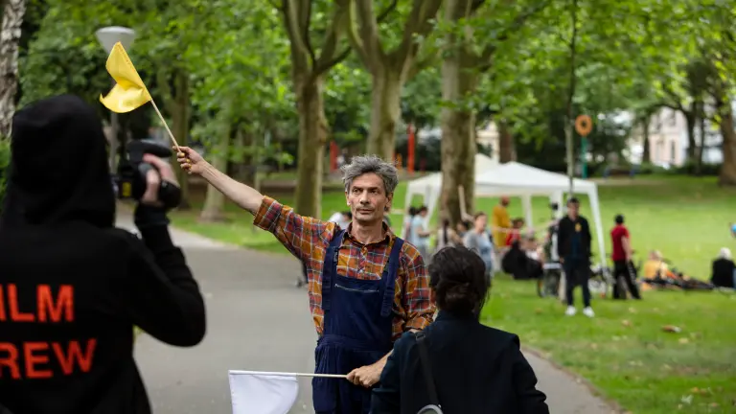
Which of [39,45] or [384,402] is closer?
[384,402]

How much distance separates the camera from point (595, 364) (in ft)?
39.8

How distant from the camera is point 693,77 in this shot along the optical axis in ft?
171

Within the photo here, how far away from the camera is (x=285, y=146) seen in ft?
227

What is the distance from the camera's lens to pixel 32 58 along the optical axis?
3981cm

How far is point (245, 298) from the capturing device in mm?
19359

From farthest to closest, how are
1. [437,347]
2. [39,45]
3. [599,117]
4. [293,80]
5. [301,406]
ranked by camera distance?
[599,117] > [39,45] > [293,80] > [301,406] > [437,347]

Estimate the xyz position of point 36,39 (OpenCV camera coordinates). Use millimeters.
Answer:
(-11007, -5559, 42188)

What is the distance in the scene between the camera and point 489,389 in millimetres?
3848

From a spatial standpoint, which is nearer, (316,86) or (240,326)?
(240,326)

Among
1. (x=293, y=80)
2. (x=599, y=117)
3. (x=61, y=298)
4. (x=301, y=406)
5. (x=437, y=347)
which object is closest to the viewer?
(x=61, y=298)

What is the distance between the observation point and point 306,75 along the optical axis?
2761cm

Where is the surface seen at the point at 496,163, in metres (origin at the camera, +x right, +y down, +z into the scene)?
(3.08, -1.04, 30.30)

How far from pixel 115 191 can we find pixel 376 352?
78.2 inches

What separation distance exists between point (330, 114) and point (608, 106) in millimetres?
11967

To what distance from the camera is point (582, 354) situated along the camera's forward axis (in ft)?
42.5

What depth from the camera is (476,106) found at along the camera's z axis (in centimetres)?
2080

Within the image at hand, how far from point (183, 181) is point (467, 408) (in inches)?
1761

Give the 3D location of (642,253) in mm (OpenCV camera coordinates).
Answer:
(7322, 1240, 33844)

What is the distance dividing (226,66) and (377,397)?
97.4ft

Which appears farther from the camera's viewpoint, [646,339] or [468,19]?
[468,19]

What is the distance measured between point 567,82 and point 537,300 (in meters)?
3.64

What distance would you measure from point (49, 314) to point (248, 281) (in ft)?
64.6
